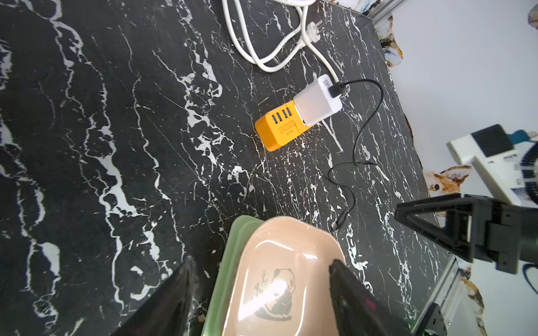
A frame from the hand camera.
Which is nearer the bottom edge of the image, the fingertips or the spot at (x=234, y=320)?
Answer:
The spot at (x=234, y=320)
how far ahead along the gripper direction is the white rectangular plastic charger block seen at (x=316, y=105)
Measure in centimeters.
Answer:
20.7 centimeters
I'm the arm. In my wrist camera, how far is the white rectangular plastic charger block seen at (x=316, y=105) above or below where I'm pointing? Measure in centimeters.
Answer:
Up: 3.7 centimeters
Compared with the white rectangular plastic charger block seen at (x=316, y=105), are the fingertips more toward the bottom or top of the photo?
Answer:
Bottom
